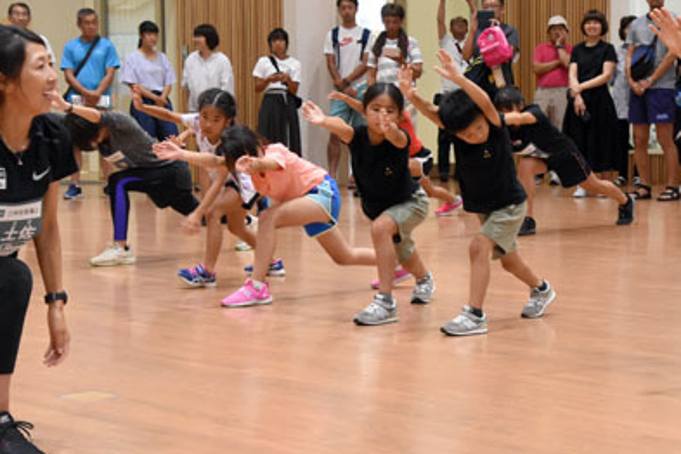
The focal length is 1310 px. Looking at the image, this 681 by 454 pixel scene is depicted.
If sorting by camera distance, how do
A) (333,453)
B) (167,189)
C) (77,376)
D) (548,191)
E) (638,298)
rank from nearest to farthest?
(333,453) < (77,376) < (638,298) < (167,189) < (548,191)

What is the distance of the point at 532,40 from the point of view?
14.7m

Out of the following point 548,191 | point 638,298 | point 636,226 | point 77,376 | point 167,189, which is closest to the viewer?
point 77,376

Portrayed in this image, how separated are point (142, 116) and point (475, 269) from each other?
6572 millimetres

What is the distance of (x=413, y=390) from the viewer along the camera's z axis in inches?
189

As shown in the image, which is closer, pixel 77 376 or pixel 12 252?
pixel 12 252

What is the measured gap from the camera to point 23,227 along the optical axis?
12.9 ft

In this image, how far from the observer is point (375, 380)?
498 centimetres

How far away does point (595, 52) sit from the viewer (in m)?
11.8

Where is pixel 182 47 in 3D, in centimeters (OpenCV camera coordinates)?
(-168, -191, 1397)

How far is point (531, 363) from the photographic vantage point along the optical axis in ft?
17.2

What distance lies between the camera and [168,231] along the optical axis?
9.66m

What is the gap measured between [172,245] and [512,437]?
5134mm

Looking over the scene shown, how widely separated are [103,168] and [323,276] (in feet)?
17.9

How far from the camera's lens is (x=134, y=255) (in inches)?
329

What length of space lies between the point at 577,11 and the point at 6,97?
1107cm

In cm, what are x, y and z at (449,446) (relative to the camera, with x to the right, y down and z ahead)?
(34, 68, 405)

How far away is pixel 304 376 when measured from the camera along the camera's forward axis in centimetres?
507

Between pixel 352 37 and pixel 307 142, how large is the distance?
4.52 ft

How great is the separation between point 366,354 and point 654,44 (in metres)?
7.08

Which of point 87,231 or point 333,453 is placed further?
point 87,231

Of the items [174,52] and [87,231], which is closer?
[87,231]

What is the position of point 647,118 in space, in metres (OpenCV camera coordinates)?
(2.73, -0.96, 11.57)
